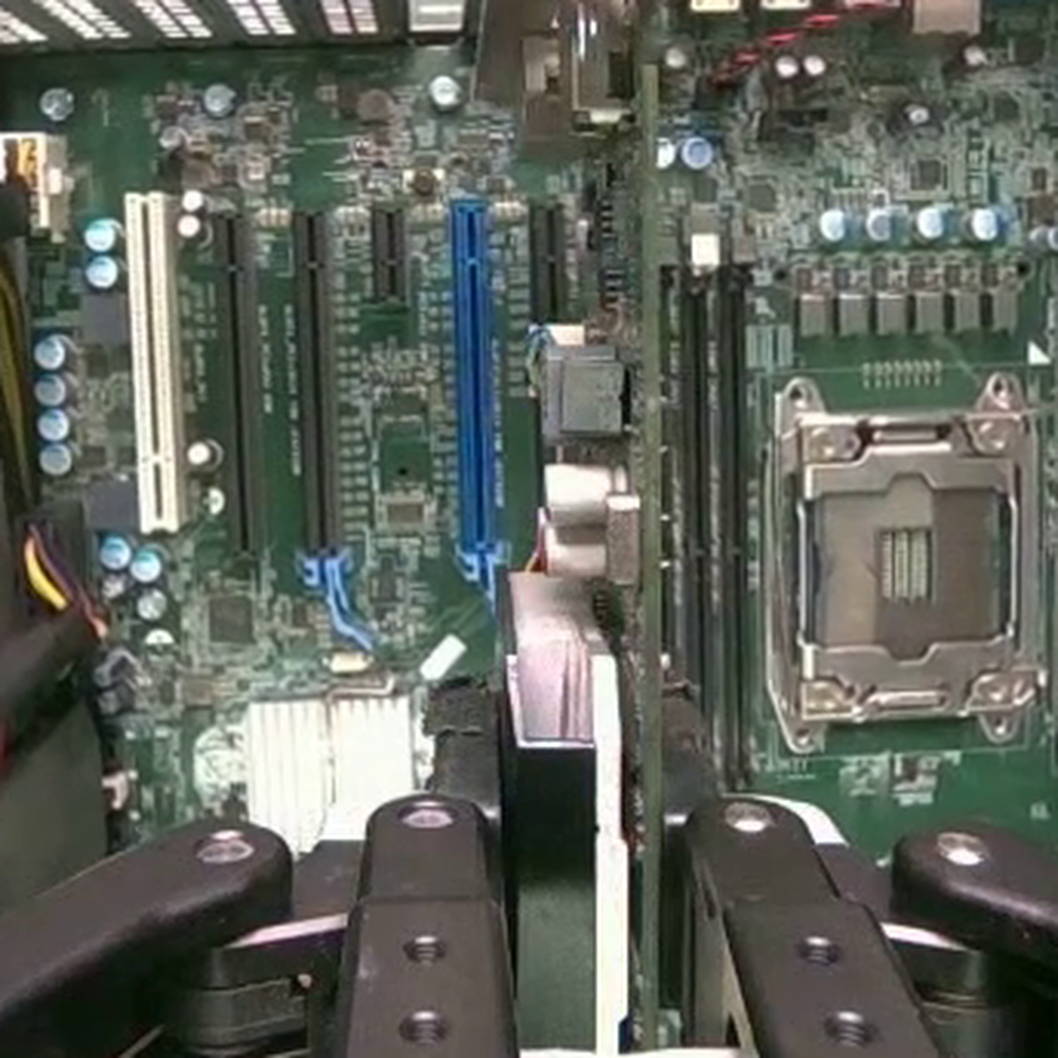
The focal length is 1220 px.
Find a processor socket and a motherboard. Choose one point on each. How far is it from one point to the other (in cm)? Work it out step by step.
Processor socket: pixel (902, 573), depth ≈ 32.6 cm
Motherboard: pixel (342, 306), depth ≈ 31.7 cm
Gap in the image plane ≈ 16.6 cm
Depth gap = 32.6 − 31.7 = 0.9 cm
Straight-line distance = √(gap in the image plane² + depth gap²) = √(16.6² + 0.9²) = 16.6 cm
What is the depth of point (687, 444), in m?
0.32
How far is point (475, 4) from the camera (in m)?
0.28
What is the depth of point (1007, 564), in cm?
32.8
